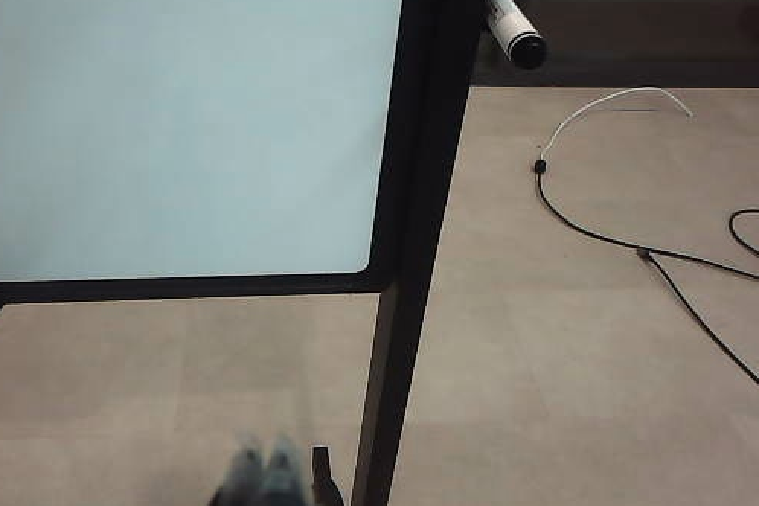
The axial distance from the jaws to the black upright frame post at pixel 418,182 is 26 centimeters.
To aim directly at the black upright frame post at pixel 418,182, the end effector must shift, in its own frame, down.
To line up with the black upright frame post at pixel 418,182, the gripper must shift right.
